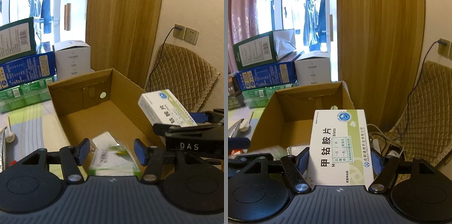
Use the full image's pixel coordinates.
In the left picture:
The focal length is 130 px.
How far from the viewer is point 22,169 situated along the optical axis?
0.188 ft

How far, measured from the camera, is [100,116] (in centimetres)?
41.9

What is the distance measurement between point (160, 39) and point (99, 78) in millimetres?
632

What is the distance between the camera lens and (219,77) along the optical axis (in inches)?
18.76

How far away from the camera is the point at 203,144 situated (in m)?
0.091

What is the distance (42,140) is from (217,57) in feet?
2.726

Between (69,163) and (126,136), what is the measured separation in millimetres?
304

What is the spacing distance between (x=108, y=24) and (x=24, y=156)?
679 millimetres

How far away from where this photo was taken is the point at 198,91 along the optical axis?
21.67 inches

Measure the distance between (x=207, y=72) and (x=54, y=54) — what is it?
2.201 ft

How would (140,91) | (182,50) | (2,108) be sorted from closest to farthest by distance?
(140,91) → (2,108) → (182,50)

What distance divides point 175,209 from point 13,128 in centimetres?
46.3

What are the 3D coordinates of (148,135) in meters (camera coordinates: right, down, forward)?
(0.105, 0.067, 0.361)

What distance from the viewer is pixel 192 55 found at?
1.766 ft

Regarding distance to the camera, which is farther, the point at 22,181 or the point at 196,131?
the point at 196,131

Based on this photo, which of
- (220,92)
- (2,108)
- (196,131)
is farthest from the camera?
(220,92)

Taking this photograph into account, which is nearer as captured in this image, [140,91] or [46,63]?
[140,91]

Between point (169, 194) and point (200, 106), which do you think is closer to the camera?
point (169, 194)

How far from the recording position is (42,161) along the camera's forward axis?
7.2cm

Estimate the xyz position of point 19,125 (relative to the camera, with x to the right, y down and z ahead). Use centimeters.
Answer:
(-31.4, 4.7, 35.1)

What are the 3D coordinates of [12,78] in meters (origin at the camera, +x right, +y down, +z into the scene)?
(-0.335, -0.112, 0.329)

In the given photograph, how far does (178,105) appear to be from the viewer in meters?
0.213

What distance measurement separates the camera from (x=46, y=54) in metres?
0.347
